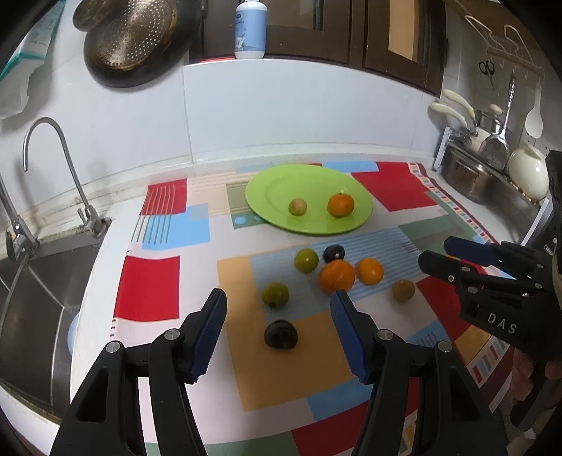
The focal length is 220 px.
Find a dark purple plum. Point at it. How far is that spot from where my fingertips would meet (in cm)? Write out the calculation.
Where the fingertips would meet: at (278, 294), depth ≈ 13.1 cm
Dark purple plum: at (281, 334), depth ≈ 17.5 cm
Ahead = object depth − fingertip depth = 17.5 − 13.1 = 4.4 cm
Right of the fingertips ≈ 0.3 cm
Down from the fingertips ≈ 4.9 cm
Total distance = √(ahead² + right² + down²) = √(4.4² + 0.3² + 4.9²) = 6.6 cm
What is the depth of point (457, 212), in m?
0.382
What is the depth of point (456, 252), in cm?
14.8
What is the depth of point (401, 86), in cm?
37.2
